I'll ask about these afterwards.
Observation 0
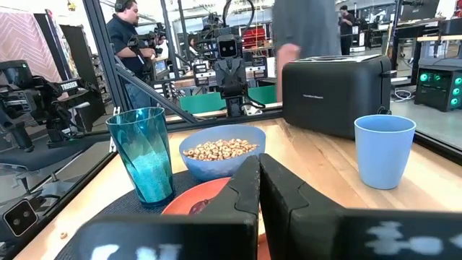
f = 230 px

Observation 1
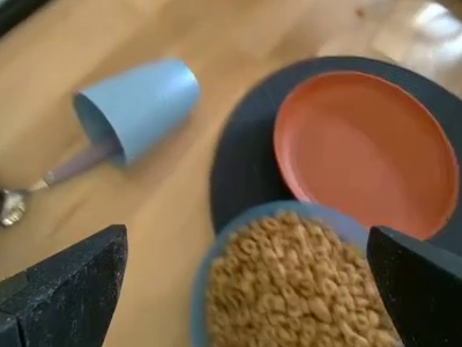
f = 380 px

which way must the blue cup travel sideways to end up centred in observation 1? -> Right
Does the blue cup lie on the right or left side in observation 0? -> Right
